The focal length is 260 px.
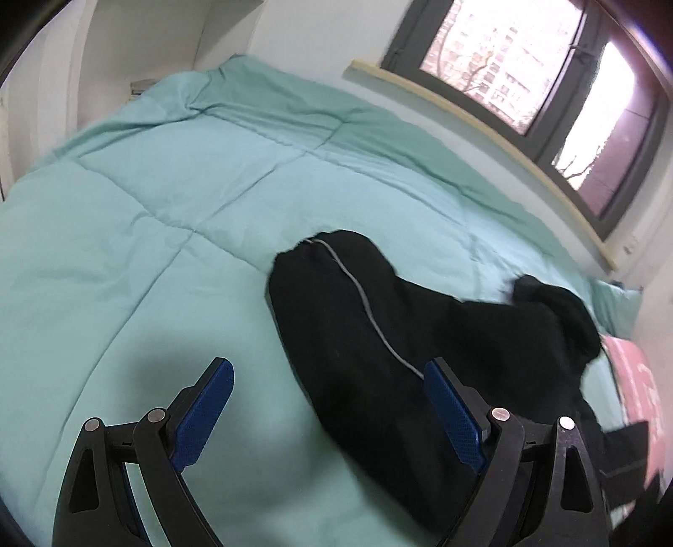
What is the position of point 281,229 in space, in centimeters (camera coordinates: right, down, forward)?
(-5.4, -6.4, 27.6)

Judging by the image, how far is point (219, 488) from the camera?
0.387ft

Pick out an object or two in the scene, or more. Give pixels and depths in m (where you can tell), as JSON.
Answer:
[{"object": "teal quilt", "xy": [147, 202], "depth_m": 0.229}, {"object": "pink cloth", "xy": [635, 379]}]

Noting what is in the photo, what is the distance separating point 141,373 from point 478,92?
95.9 centimetres

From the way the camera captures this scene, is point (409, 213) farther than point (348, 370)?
Yes

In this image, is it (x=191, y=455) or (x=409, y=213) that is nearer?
(x=191, y=455)

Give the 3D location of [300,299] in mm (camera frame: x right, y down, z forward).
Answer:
(-24, 9, 207)

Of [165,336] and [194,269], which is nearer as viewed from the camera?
[165,336]

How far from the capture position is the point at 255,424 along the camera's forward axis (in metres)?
0.15

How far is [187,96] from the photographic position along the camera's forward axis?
0.33m

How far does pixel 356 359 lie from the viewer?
0.592 feet

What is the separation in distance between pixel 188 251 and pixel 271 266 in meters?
0.08

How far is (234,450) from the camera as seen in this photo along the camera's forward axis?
138 millimetres

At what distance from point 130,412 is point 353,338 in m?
0.17

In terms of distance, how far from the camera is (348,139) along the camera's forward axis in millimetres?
511

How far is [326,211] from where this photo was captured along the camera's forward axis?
0.32 meters

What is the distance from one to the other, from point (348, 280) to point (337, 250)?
3.5 cm

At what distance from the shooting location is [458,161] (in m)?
0.57
